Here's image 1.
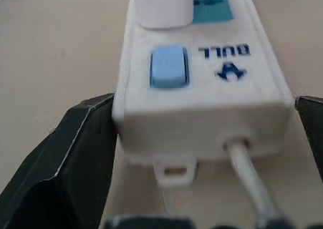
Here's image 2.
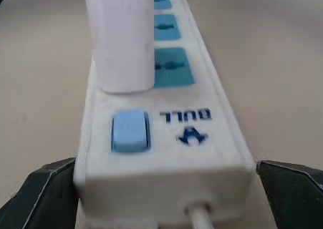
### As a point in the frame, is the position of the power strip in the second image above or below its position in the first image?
below

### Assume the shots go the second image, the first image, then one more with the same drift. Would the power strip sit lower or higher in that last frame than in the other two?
higher

